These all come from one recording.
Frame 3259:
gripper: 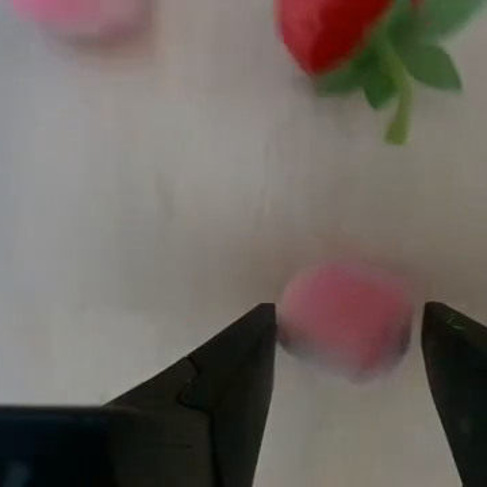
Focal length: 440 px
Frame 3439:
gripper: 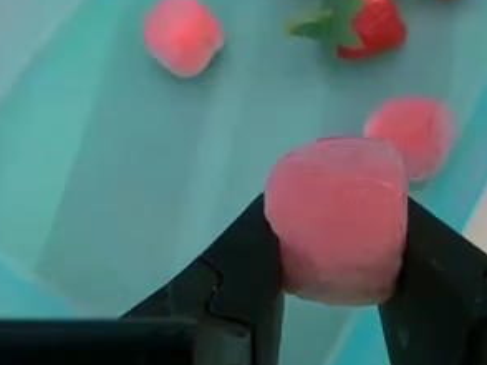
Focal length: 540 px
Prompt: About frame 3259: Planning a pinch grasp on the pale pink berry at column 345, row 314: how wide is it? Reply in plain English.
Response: Side to side, the width of the pale pink berry at column 345, row 314 is about 34 millimeters.

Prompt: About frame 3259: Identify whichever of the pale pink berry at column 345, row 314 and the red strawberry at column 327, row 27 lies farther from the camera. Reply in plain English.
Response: Ranking the pale pink berry at column 345, row 314 and the red strawberry at column 327, row 27 by depth, the farther comes out as the pale pink berry.

